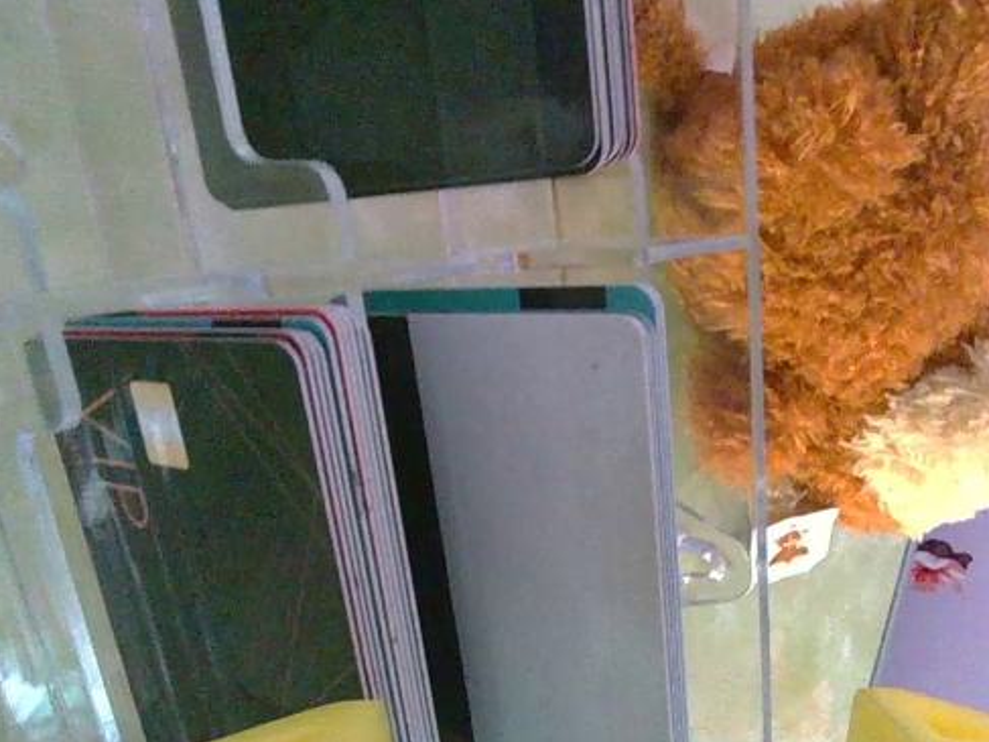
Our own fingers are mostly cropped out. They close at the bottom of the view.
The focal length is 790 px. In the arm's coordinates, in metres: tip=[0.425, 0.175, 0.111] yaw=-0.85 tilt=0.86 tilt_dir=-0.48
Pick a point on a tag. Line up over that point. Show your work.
Tag: at (795, 539)
Where the gripper would land: (257, 558)
Error right in the image ≈ 0.174 m
Error up in the image ≈ -0.035 m (as if seen from straight overhead; perspective puts the point's pixel above the landing spot)
Image right, in the arm's axes = (cos(yaw), sin(yaw)) = (cos(-0.85), sin(-0.85)) = (0.660, -0.751)
Image up, in the arm's axes = (-sin(yaw), cos(yaw)) = (0.751, 0.660)
Move = error right · image right + error up · image up = 0.174 · (0.660, -0.751) + (-0.035) · (0.751, 0.660) = (0.089, -0.154) m
Goal = tip + move = (0.425, 0.175) + (0.089, -0.154) = (0.514, 0.021) m
Distance to move = √(0.089² + (-0.154)²) = 0.178 m
Lined up already (within 0.02 m)? 0.178 ≥ 0.02, so no
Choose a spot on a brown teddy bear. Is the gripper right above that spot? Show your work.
Brown teddy bear: at (845, 198)
Where the gripper would land: (257, 558)
Error right in the image ≈ 0.111 m
Error up in the image ≈ 0.072 m
Image right, in the arm's axes = (cos(yaw), sin(yaw)) = (cos(-0.85), sin(-0.85)) = (0.660, -0.751)
Image up, in the arm's axes = (-sin(yaw), cos(yaw)) = (0.751, 0.660)
Move = error right · image right + error up · image up = 0.111 · (0.660, -0.751) + 0.072 · (0.751, 0.660) = (0.127, -0.036) m
Goal = tip + move = (0.425, 0.175) + (0.127, -0.036) = (0.552, 0.139) m
Distance to move = √(0.127² + (-0.036)²) = 0.132 m
Lined up (within 0.02 m)? 0.132 ≥ 0.02, so no
